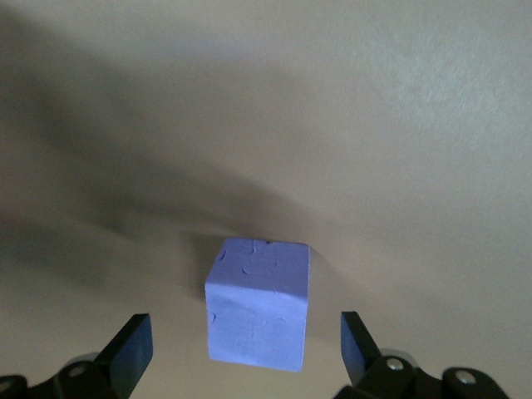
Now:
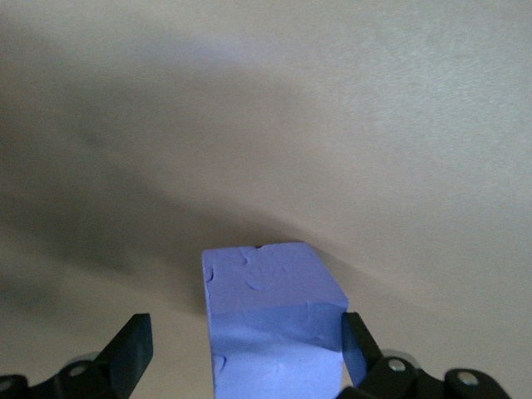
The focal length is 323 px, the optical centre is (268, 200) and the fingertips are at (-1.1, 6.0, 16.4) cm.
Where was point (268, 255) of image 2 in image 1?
[271, 250]
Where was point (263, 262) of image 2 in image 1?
[264, 255]
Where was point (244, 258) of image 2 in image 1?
[253, 249]
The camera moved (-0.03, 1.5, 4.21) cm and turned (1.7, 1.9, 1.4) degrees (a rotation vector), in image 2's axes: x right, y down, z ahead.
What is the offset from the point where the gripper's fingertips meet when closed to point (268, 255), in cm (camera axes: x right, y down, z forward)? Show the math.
Match in image 1: (271, 250)
Lens distortion: small
With the camera's turn undone = (271, 250) rotated by (-1.7, -1.9, -1.4) degrees = (262, 260)
Parallax in x = 262 - 268 = -6 px, too small to triangulate
Depth ~ 17.4 cm
Right of the camera = (x - centre x) * depth / focal length = (268 - 268) * 17.4 / 323 = 0.0 cm
Down from the camera = (y - centre y) * depth / focal length = (255 - 200) * 17.4 / 323 = 3.0 cm
From the fingertips = (right, down, depth) - fingertips = (0.0, 3.0, 17.4) - (-1.1, 6.0, 16.4) = (1.1, -3.0, 1.0) cm
If I closed now, would that point be between the fingertips? no
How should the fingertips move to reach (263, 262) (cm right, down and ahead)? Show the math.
Match in image 1: (264, 255)
Lens distortion: small
With the camera's turn undone = (264, 255) rotated by (-1.7, -1.9, -1.4) degrees = (255, 265)
Parallax in x = 255 - 263 = -8 px, too small to triangulate
Depth ~ 16.8 cm
Right of the camera = (x - centre x) * depth / focal length = (263 - 268) * 16.8 / 323 = -0.3 cm
Down from the camera = (y - centre y) * depth / focal length = (262 - 200) * 16.8 / 323 = 3.2 cm
From the fingertips = (right, down, depth) - fingertips = (-0.3, 3.2, 16.8) - (-1.1, 6.0, 16.4) = (0.8, -2.8, 0.4) cm
If I closed now, would that point be between the fingertips? no
